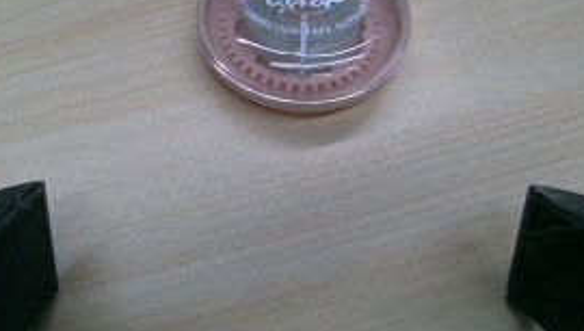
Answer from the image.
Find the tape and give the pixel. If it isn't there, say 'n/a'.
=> (301,29)
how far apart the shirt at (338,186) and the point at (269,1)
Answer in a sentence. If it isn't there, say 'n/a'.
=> n/a
